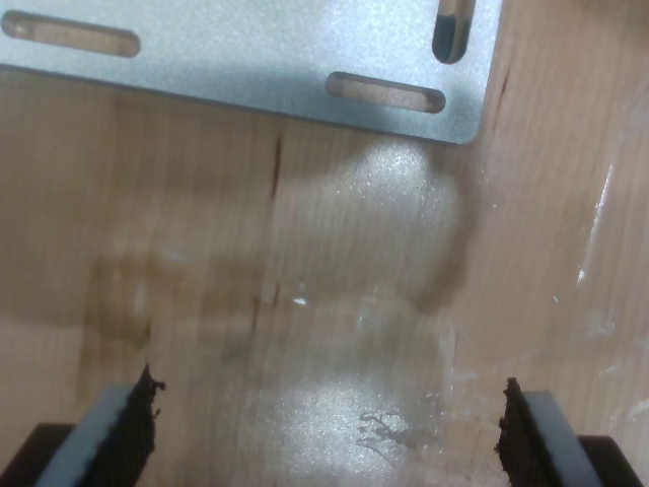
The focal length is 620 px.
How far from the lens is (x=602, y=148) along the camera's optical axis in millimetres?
171

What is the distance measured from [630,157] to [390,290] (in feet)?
0.25

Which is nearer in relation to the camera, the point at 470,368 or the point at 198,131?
the point at 198,131

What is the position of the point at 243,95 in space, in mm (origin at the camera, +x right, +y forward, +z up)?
(-22, 153, 36)

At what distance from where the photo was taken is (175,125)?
155 mm

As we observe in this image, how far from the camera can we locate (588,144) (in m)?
0.17

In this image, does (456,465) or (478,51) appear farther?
(456,465)

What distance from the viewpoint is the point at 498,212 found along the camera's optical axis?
0.17m

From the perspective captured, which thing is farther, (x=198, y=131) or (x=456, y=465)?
(x=456, y=465)

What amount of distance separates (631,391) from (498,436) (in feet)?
0.14

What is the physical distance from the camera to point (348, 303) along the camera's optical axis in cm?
16.9

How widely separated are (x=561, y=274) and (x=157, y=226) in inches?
4.39

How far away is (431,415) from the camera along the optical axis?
0.18 m

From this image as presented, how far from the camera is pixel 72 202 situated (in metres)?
0.15

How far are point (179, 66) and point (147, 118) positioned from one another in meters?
0.01

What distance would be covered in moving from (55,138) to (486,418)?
13.9 centimetres

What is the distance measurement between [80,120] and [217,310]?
0.06m

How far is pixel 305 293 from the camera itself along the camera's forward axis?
166mm

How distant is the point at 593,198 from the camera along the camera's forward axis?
0.17m

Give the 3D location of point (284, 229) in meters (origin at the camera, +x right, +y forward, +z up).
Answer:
(-0.013, 0.163, 0.003)

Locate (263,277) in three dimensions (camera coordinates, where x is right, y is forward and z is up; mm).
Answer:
(-18, 164, -10)
